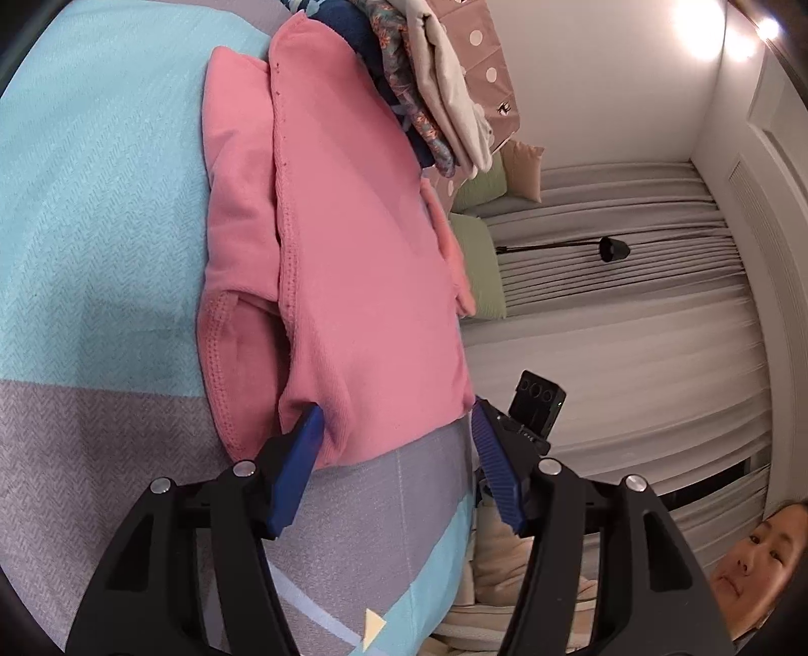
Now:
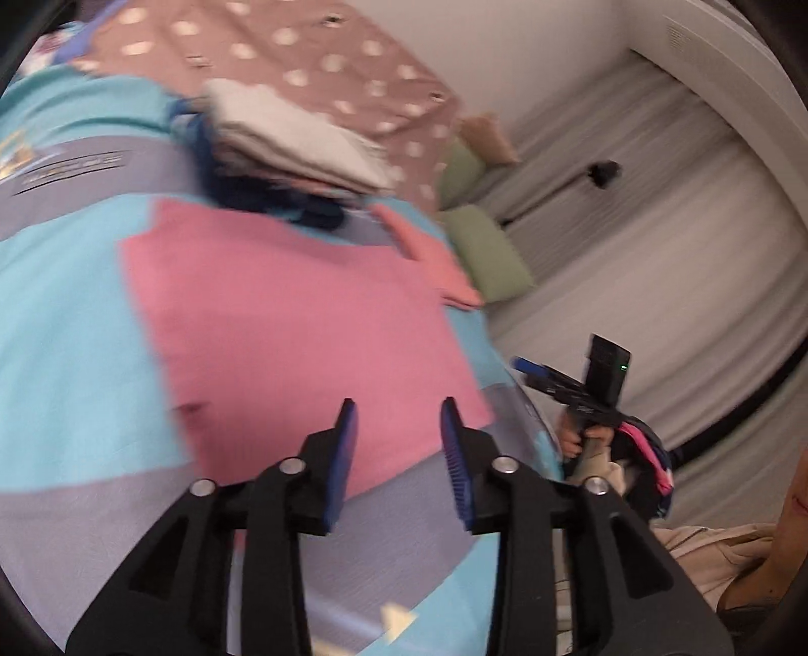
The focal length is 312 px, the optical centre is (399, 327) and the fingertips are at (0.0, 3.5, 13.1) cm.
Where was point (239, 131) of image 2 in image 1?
[426, 32]
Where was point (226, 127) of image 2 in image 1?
[422, 20]
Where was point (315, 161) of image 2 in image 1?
[451, 105]
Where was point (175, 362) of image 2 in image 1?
[246, 220]
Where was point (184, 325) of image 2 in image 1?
[267, 179]
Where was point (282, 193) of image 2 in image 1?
[393, 117]
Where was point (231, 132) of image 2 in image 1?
[421, 27]
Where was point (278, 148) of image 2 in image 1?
[437, 71]
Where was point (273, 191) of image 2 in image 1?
[391, 111]
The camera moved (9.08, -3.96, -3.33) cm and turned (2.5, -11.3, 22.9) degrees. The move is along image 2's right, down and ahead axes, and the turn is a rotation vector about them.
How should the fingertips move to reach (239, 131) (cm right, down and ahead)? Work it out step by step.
Match in image 1: (426, 32)
Lens distortion: too large to triangulate
Depth by eye: about 18.1 cm
Right of the camera: about -12.4 cm
Down from the camera: about -15.2 cm
Offset = (right, down, depth) - fingertips = (-12.4, -15.2, 18.1) - (0.0, 3.5, 13.1) = (-12.4, -18.7, 5.0) cm
If I closed now, would that point be between the fingertips? no
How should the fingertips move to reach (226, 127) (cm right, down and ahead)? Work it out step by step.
Match in image 1: (422, 20)
Lens distortion: too large to triangulate
Depth by eye: about 17.2 cm
Right of the camera: about -13.1 cm
Down from the camera: about -15.2 cm
Offset = (right, down, depth) - fingertips = (-13.1, -15.2, 17.2) - (0.0, 3.5, 13.1) = (-13.1, -18.7, 4.1) cm
If I closed now, would that point be between the fingertips? no
